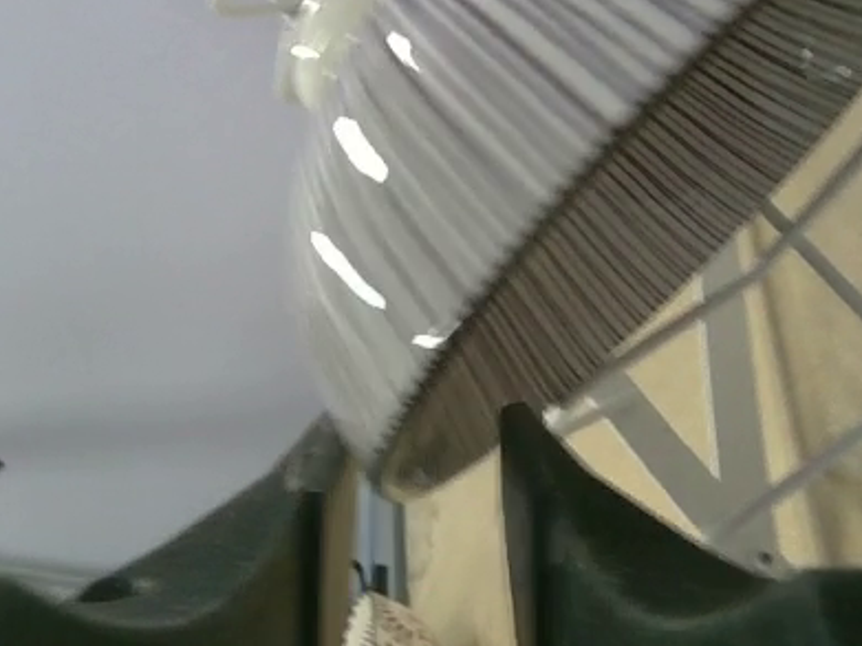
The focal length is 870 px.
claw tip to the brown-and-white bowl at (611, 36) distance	8.1 cm
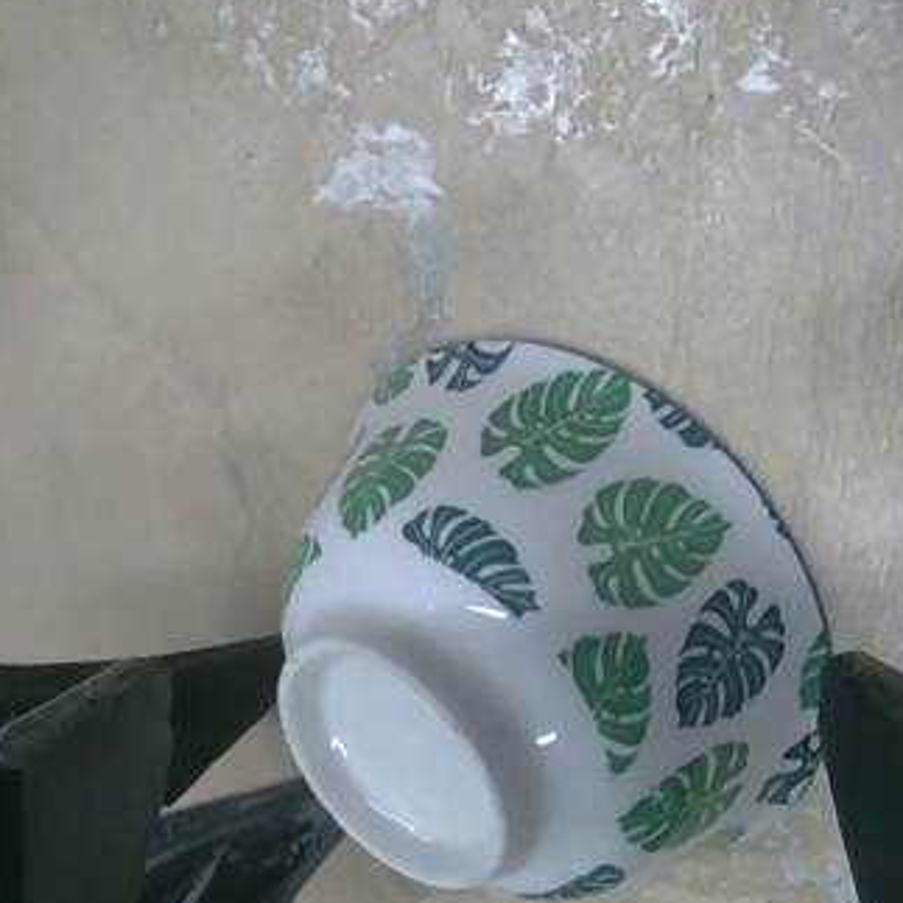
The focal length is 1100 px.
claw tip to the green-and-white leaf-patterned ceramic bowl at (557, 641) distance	2.9 cm
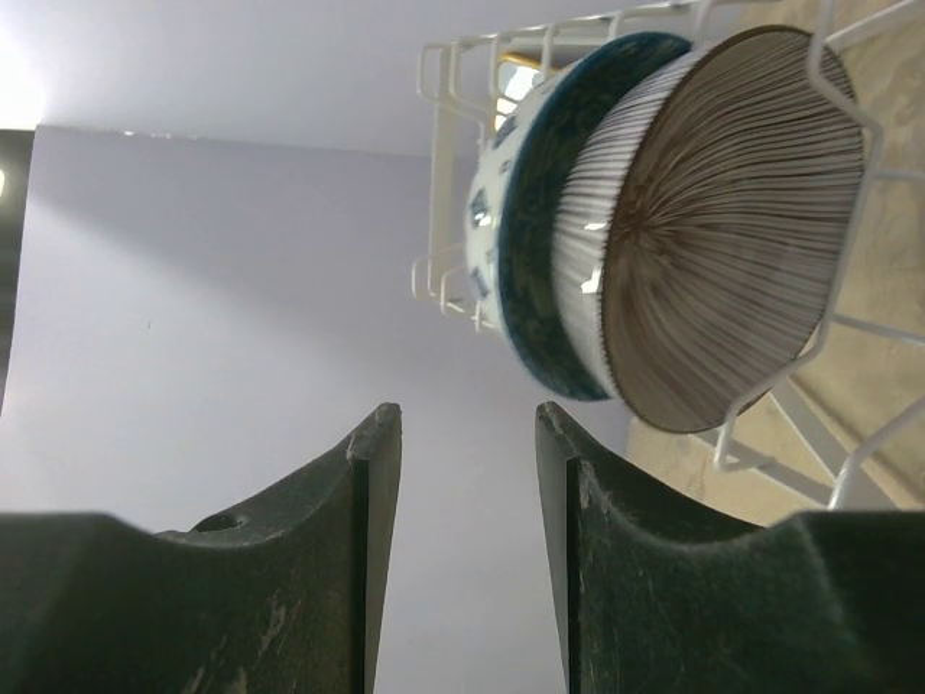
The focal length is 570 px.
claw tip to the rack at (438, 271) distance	23.8 cm
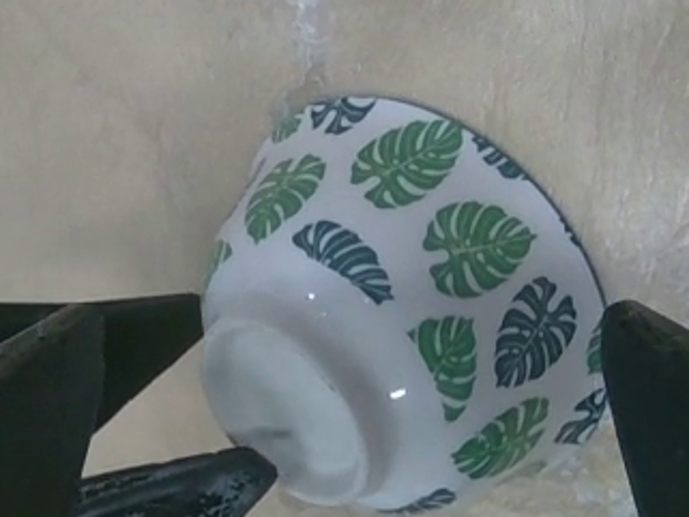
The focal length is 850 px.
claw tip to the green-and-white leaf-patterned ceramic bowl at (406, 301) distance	3.6 cm
